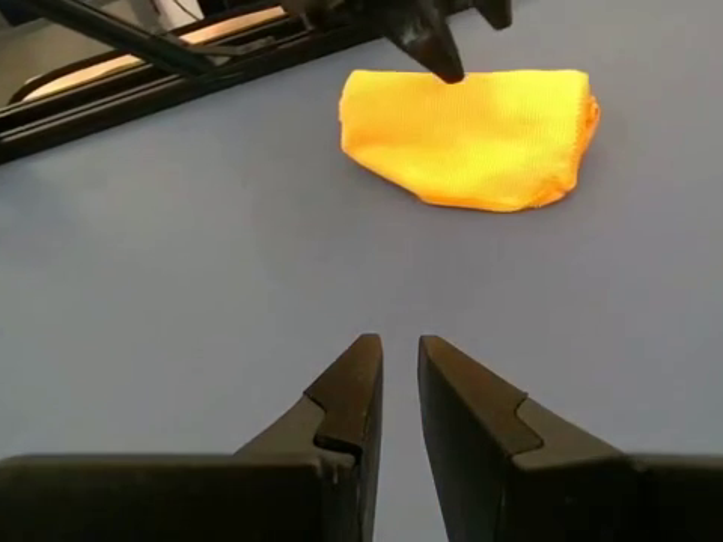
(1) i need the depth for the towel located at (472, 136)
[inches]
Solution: 12.5 inches
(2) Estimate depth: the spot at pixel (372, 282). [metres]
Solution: 0.298 metres
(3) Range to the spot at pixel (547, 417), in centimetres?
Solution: 6.9 centimetres
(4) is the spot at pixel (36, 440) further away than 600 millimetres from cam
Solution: nope
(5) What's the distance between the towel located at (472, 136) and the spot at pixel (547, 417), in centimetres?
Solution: 27.5 centimetres
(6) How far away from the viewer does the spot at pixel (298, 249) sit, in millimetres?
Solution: 329 millimetres
